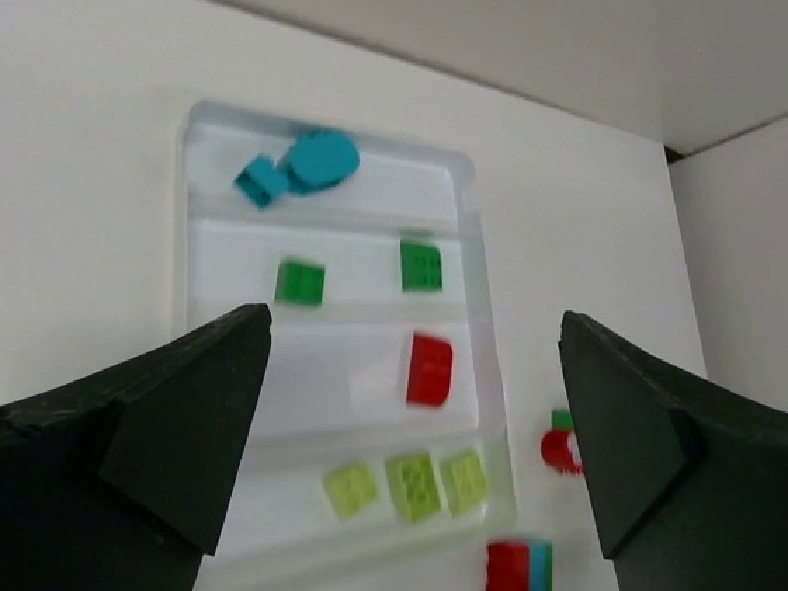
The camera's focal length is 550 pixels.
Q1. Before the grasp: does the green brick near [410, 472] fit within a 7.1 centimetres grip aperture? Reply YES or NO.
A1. YES

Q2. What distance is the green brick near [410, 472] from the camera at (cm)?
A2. Approx. 43.4 centimetres

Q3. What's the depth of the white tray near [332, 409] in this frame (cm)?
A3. Approx. 43.0 centimetres

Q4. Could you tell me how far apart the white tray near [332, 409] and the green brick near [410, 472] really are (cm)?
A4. Approx. 8.0 centimetres

